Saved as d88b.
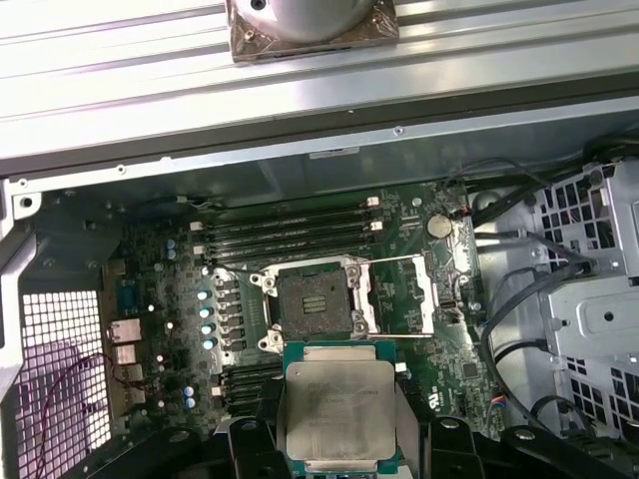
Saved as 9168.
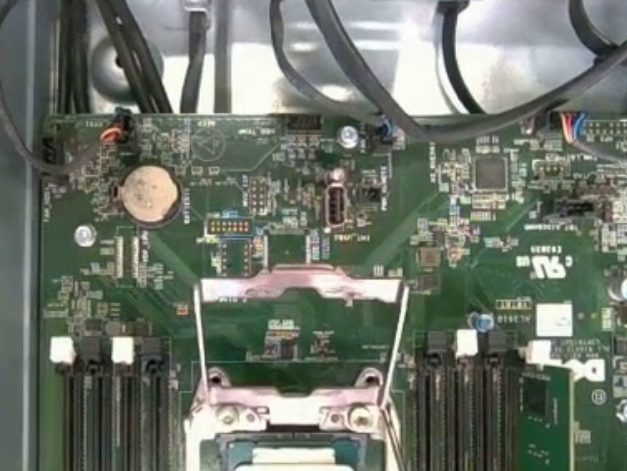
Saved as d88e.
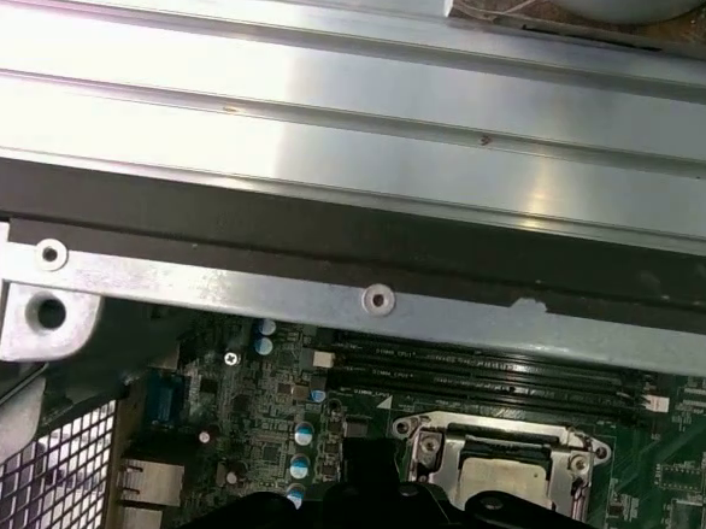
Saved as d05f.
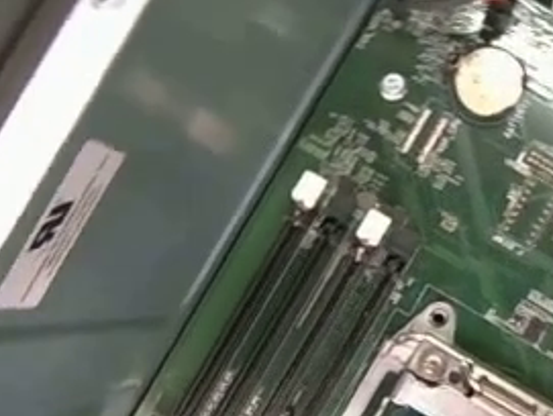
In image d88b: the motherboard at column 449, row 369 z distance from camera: 329 mm.
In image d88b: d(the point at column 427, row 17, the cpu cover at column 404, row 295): 266 mm.
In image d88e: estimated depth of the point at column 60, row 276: 71 mm.
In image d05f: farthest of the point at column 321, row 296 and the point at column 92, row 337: The point at column 321, row 296.
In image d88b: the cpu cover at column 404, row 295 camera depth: 334 mm.
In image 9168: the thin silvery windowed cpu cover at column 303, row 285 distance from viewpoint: 231 mm.
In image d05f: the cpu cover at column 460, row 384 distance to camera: 223 mm.
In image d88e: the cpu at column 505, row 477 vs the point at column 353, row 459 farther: The cpu at column 505, row 477.
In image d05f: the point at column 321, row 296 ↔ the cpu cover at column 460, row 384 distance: 47 mm.
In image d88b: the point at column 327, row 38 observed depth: 364 mm.
